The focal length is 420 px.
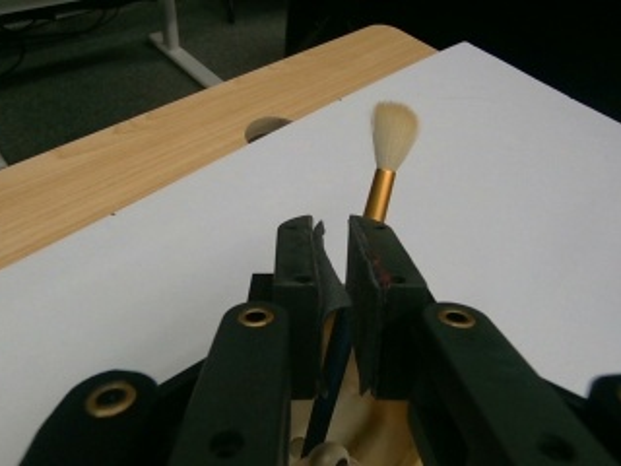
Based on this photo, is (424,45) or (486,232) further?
(424,45)

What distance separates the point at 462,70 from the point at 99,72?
58.51 inches

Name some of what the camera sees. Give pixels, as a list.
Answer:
- brush (389, 162)

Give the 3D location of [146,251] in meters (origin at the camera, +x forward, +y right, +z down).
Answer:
(0.235, -0.093, 0.011)

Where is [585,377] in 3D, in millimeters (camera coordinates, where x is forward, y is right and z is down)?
(225, 143, 75)

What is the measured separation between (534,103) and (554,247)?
169 mm

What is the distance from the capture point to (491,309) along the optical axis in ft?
0.798

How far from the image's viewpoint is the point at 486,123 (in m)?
0.356

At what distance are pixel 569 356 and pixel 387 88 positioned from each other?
24.8cm

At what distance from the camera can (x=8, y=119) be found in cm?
128.0

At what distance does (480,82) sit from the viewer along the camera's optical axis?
39.5 centimetres

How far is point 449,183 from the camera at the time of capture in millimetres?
304

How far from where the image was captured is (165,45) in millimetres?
1593

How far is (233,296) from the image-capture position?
22.5 cm

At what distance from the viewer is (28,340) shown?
0.195m

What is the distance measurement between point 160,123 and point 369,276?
11.76 inches

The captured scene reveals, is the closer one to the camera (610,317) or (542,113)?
(610,317)

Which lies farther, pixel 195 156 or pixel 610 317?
pixel 195 156
